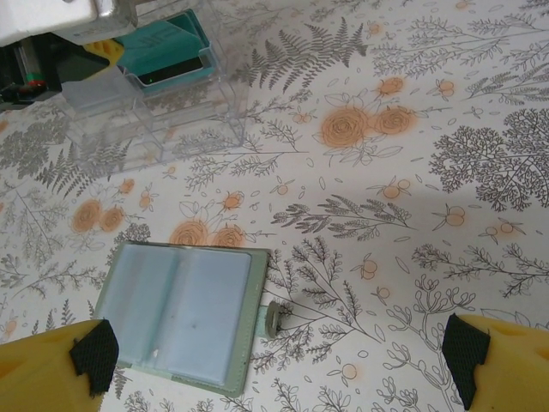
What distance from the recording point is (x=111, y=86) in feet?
1.10

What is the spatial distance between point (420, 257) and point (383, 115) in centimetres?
12.9

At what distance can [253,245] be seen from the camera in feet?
0.91

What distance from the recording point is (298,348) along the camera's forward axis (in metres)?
0.23

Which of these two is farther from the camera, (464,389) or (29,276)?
(29,276)

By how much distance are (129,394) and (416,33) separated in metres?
0.40

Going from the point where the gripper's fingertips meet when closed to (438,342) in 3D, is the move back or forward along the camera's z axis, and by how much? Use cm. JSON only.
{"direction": "forward", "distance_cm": 10.8}

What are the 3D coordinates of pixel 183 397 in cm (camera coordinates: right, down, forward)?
(-6.8, 14.0, 24.2)

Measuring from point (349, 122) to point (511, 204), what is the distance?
140 millimetres

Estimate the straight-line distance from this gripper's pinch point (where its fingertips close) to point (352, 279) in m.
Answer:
0.15

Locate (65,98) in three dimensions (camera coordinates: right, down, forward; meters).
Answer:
(-0.227, -0.115, 0.355)

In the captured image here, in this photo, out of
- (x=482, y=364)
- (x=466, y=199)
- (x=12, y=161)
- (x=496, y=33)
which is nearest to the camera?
(x=482, y=364)

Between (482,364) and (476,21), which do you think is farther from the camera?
(476,21)

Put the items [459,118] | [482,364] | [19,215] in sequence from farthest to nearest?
[19,215] → [459,118] → [482,364]

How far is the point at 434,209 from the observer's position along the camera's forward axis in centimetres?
23.7

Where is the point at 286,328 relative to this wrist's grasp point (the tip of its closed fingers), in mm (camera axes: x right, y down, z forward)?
(5, 51, 144)

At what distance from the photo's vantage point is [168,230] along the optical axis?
0.32 m

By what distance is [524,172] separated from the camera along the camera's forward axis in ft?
0.74

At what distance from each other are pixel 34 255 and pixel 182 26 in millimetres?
296

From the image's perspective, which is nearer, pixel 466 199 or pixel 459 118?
pixel 466 199

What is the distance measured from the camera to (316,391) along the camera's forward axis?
21.3 cm

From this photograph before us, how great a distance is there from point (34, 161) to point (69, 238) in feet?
0.57

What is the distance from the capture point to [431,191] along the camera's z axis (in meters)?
0.24

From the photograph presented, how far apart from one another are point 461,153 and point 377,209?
0.07 metres

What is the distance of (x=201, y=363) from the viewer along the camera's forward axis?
24.2 cm

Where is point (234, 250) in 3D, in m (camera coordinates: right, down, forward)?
(-0.035, 0.037, 0.279)

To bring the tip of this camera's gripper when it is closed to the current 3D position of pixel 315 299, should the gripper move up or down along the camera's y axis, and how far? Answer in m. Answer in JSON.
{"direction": "down", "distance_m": 0.032}
